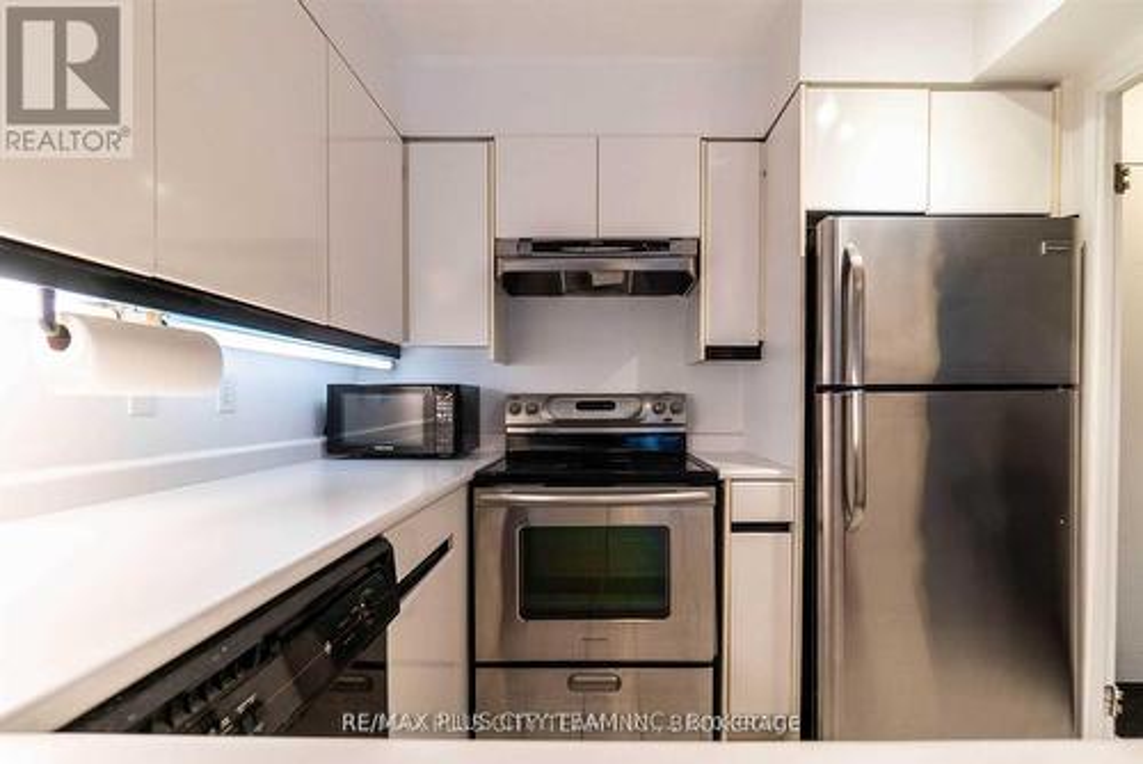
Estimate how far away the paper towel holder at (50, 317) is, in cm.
88.0
